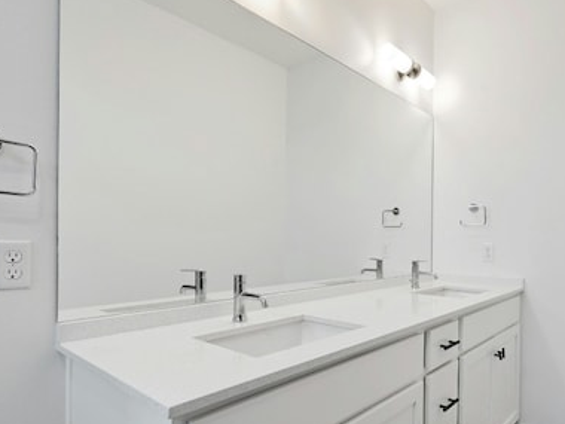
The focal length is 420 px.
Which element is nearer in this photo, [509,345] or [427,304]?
[427,304]

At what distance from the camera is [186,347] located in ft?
3.40

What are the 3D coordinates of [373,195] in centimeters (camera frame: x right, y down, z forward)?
(51, -8, 228)

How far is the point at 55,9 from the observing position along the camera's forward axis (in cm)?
113

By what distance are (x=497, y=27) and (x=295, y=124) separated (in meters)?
1.47

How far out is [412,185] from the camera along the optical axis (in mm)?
2479

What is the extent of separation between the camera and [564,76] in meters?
2.10

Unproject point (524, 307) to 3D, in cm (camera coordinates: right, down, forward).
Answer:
(132, 52, 214)

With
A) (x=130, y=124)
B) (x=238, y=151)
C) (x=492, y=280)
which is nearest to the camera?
(x=130, y=124)

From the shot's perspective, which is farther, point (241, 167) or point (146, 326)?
point (241, 167)

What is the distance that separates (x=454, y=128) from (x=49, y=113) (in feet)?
7.08

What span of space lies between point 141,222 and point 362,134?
1.34m

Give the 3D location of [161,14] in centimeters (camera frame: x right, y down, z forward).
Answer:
(-36, -59, 137)

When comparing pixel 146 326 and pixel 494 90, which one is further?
pixel 494 90

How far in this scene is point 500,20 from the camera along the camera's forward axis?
237 centimetres

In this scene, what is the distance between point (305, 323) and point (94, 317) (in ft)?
2.19

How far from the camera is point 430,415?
134cm

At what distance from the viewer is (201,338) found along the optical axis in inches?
45.0

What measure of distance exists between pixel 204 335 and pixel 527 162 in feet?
6.40

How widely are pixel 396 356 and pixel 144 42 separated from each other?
119 cm

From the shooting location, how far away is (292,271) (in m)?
1.74

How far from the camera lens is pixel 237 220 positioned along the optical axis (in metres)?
1.56

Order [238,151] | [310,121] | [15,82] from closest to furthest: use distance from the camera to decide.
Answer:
[15,82], [238,151], [310,121]
